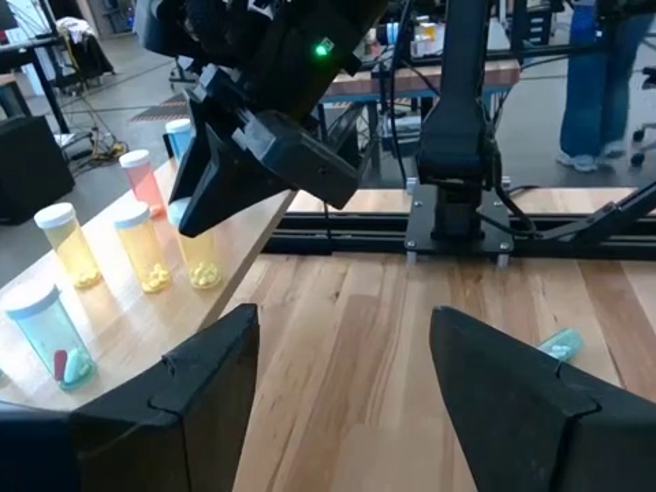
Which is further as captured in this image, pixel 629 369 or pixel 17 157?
pixel 17 157

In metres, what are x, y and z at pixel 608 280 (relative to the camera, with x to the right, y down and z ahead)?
(0.296, 0.037, 0.475)

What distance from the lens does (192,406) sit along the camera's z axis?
59mm

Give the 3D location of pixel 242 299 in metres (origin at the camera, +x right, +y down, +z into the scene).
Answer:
(-0.103, 0.065, 0.527)

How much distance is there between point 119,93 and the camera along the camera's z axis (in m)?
4.787

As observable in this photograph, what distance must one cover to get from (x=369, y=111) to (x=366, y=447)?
7.764 ft

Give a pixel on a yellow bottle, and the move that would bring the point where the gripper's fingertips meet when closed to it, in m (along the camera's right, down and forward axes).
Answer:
(202, 263), offset (-0.089, -0.009, 0.181)

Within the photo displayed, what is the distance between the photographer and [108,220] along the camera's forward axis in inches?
16.51

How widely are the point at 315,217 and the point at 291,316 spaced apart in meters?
0.180

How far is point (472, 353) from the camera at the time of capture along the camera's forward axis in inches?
3.39

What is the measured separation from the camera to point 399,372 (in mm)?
405

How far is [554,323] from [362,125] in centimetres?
224.9

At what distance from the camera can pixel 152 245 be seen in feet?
0.987

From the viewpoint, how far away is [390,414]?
1.208 ft

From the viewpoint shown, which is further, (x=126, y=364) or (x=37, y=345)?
(x=126, y=364)

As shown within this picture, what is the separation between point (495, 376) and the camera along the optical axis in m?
0.078

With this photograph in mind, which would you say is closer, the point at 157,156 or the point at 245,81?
the point at 245,81

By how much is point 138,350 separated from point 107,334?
33mm
